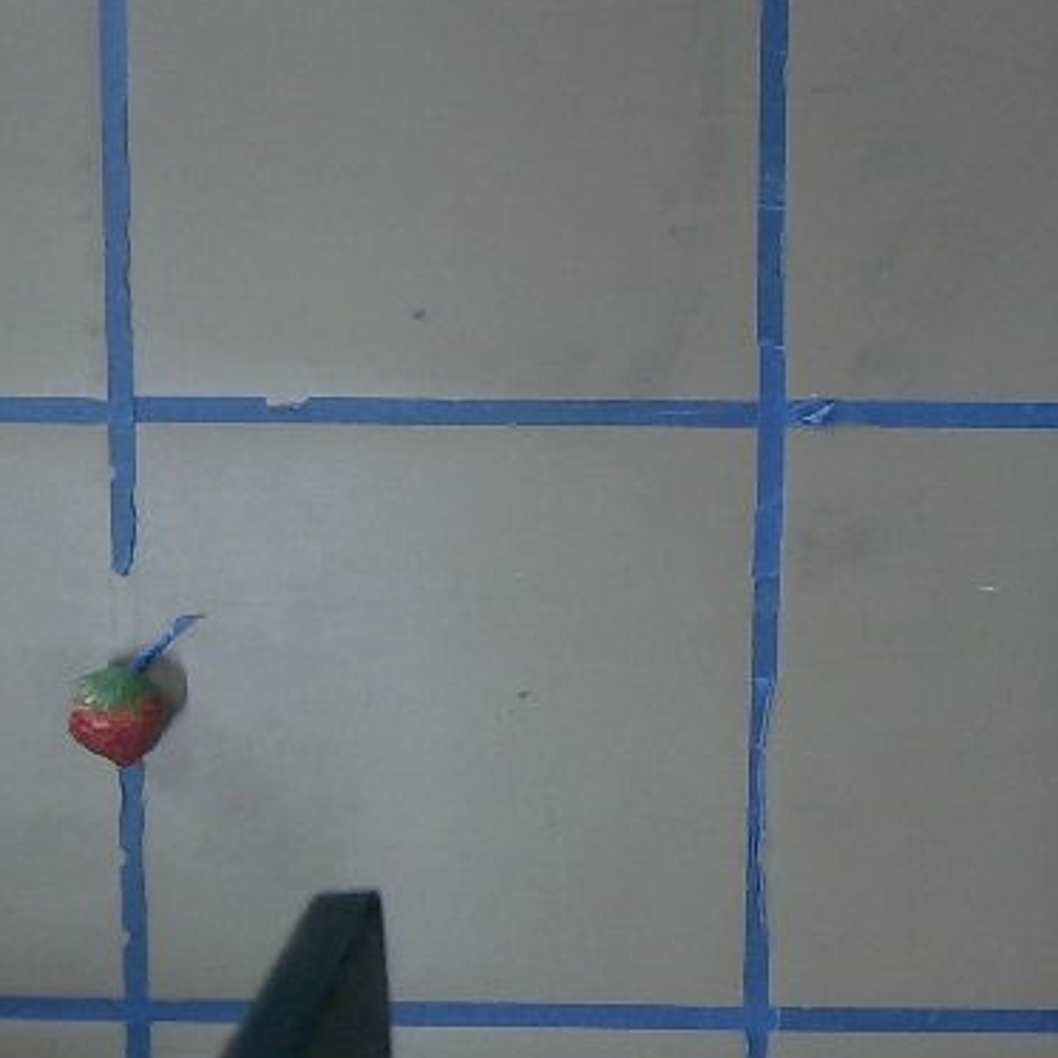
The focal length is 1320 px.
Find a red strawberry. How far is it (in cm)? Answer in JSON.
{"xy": [123, 707], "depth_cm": 48.0}
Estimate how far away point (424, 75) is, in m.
0.486
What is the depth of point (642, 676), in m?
0.504
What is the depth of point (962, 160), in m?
0.488
